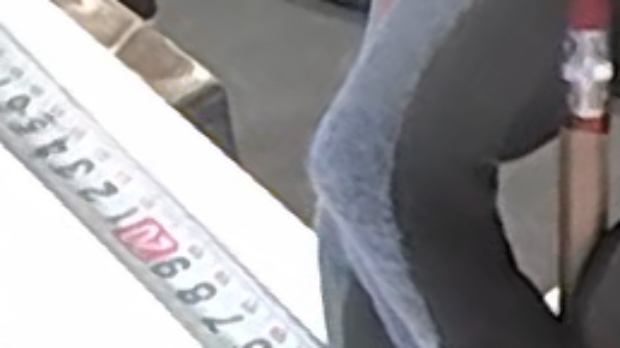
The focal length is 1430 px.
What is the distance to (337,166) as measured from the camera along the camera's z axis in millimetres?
197

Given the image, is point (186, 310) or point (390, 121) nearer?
point (390, 121)

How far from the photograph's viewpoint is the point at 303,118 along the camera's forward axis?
1.531 metres

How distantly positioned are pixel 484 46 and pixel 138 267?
0.393 ft

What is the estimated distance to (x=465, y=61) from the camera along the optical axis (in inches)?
7.80

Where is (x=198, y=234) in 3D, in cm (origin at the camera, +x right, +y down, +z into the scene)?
(-2.4, 1.3, 30.4)

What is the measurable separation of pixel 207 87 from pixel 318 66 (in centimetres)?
105.8

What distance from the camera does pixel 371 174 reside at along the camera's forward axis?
196 millimetres

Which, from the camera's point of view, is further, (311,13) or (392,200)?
(311,13)

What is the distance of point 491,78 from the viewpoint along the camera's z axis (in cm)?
20.1

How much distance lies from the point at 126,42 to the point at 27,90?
7.56 inches

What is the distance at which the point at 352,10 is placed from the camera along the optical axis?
1.551m

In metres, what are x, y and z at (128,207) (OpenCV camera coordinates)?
(-0.039, 0.007, 0.311)

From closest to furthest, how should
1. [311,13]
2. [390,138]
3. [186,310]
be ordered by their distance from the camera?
[390,138]
[186,310]
[311,13]

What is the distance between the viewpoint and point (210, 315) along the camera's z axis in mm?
287

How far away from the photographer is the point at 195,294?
292 mm

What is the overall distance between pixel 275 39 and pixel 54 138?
121.5 centimetres

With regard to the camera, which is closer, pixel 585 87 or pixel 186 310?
pixel 585 87

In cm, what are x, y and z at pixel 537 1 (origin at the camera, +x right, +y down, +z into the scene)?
(3.2, -2.4, 20.0)

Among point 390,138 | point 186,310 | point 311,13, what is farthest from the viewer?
point 311,13

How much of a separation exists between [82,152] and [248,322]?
6.6 centimetres

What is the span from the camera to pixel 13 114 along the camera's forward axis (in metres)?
0.337

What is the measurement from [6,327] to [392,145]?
203mm
